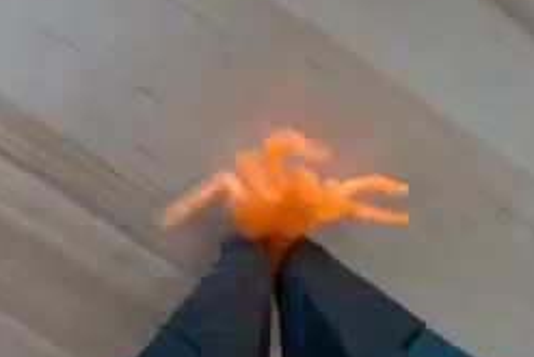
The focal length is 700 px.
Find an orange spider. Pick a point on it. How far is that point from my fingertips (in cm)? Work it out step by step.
Where the fingertips would meet: at (282, 267), depth ≈ 10.9 cm
Orange spider: at (279, 202), depth ≈ 10.0 cm
Ahead = object depth − fingertip depth = 10.0 − 10.9 = -0.9 cm
Right of the fingertips ≈ -0.1 cm
Down from the fingertips ≈ -1.1 cm
Straight-line distance = √(ahead² + right² + down²) = √((-0.9)² + (-0.1)² + (-1.1)²) = 1.4 cm
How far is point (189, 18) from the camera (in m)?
0.093
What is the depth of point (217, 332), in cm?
7.3
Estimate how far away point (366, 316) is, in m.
0.078
